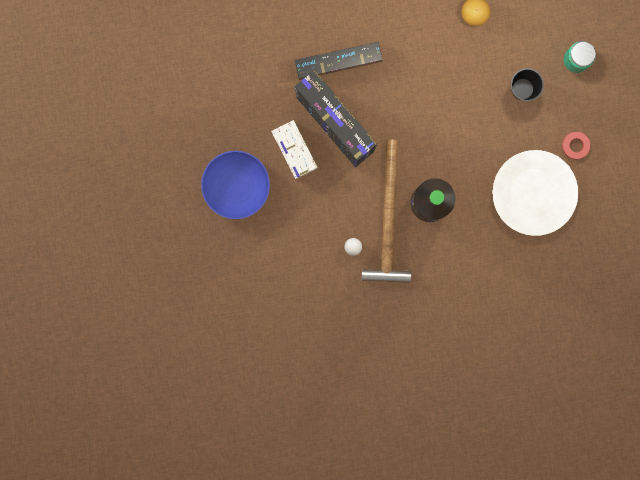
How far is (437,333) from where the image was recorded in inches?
194.60

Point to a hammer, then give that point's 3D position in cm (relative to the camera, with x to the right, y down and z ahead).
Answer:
(388,225), at (15.4, -3.2, 492.2)

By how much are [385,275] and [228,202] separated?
39.0 cm

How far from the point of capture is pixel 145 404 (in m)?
4.940

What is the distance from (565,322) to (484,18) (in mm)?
706

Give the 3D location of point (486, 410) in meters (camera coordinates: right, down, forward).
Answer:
(0.375, 0.384, 4.939)

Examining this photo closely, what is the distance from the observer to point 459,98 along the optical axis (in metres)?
4.953

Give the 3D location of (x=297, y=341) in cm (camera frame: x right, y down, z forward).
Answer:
(-5.1, 22.8, 494.3)

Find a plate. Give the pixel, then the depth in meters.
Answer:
(535, 192), 4.945 meters

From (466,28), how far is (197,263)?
0.806m

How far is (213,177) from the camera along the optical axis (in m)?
4.939

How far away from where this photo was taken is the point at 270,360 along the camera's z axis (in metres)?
4.942

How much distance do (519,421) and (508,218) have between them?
0.457m

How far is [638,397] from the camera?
4940 mm

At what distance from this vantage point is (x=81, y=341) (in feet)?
16.218

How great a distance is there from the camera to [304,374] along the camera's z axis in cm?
494.1
